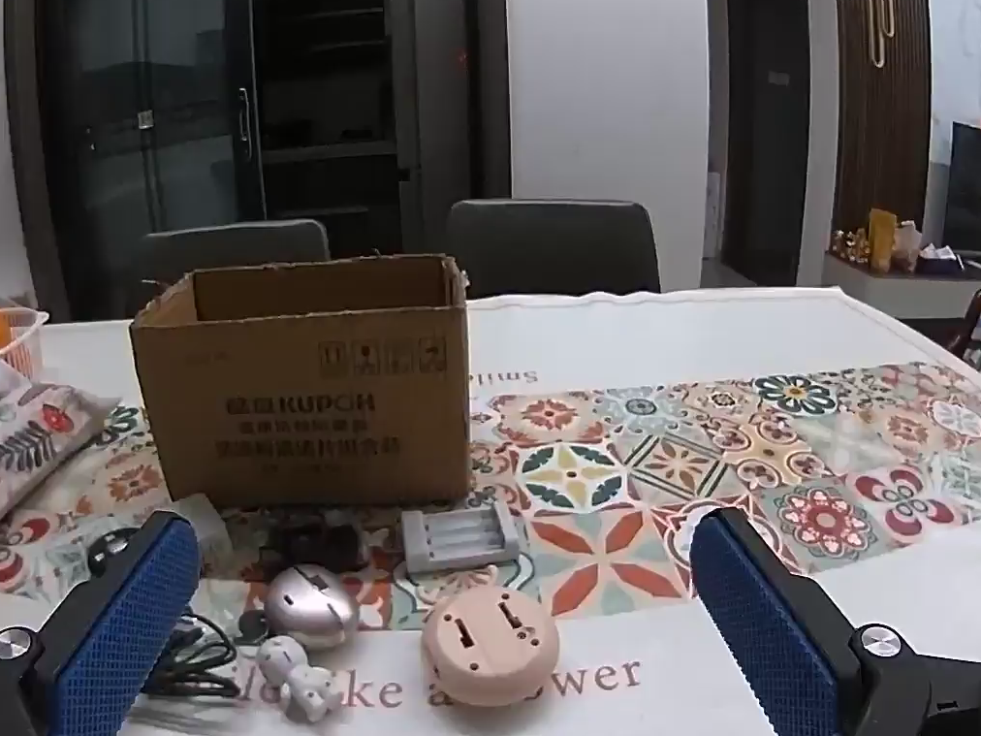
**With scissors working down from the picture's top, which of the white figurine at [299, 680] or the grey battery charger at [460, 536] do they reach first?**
The grey battery charger

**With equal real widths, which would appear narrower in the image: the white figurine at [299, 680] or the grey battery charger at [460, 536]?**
The grey battery charger

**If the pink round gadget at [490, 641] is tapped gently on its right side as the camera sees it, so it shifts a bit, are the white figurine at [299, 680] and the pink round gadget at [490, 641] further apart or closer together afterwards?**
Closer together

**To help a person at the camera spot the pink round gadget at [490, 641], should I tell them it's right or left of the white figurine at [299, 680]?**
Right

